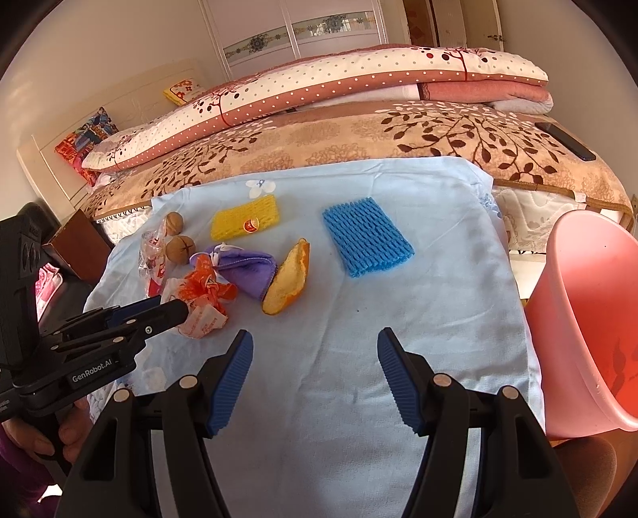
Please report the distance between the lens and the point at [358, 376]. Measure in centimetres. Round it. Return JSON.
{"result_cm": 14}

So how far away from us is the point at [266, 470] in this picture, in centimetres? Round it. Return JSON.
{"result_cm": 11}

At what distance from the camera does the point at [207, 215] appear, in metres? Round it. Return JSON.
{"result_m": 0.31}

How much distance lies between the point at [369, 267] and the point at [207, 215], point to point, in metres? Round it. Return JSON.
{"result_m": 0.24}

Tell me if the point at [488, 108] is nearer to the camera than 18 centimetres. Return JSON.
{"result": false}

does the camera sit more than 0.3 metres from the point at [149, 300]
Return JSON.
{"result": false}

